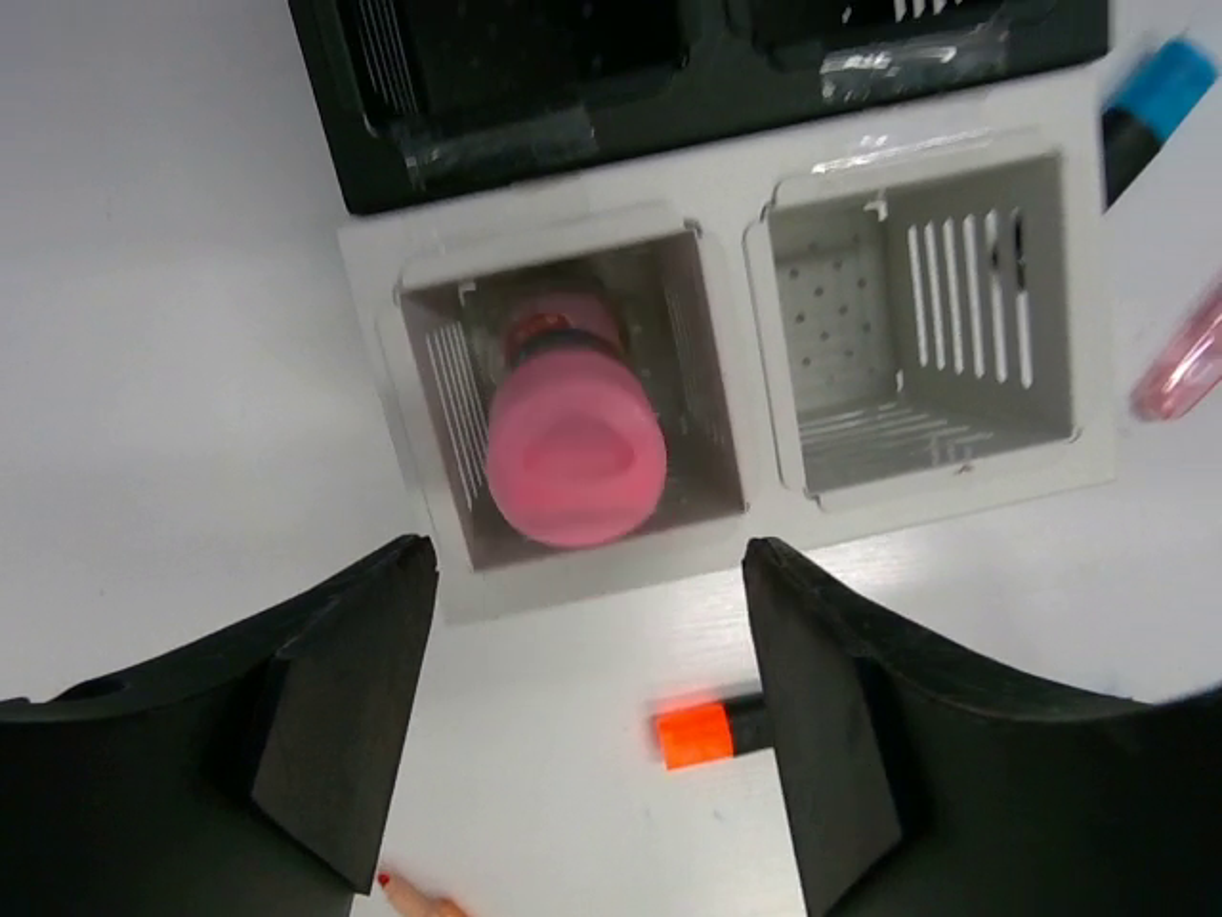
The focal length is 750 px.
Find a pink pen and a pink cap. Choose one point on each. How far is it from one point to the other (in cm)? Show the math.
Pink pen: at (1186, 373), depth: about 32.6 cm
Pink cap: at (575, 434), depth: about 16.4 cm
Gap in the image plane: about 26.3 cm
Depth gap = 32.6 - 16.4 = 16.2 cm
Distance = sqrt(gap in the image plane^2 + depth gap^2) = sqrt(26.3^2 + 16.2^2) = 30.9 cm
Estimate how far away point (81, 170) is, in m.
0.28
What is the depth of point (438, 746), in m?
0.35
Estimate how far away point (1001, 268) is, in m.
0.21
